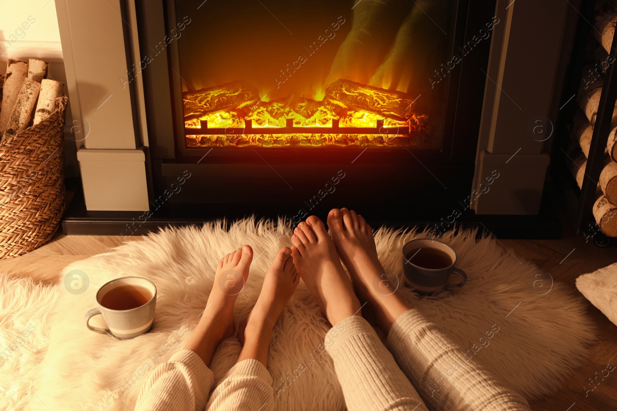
1. How far back from the lens is the dark fireplace base at 292,215? I need it in meters. Roughly is fine.
1.5 m.
2. Estimate how far from the lens the point at 560,181 is. I need it in meters. Roughly is fine.
1.6 m.
3. Identify whichever of the cream cup of tea at 125,307 and the artificial log at 368,99 lies farther from the camera.
The artificial log.
4. the point at 278,93 further than 2 m from cam
No.
5. please estimate depth for the glowing ember bed
I need it in meters. Roughly is fine.
1.5 m.
6. From this vantage point, how far off is the point at 512,35? I need it in meters. Roughly is fine.
1.3 m.
7. How far is the point at 193,147 from me, looking through this camera? I need it in meters. Roughly is fine.
1.5 m.
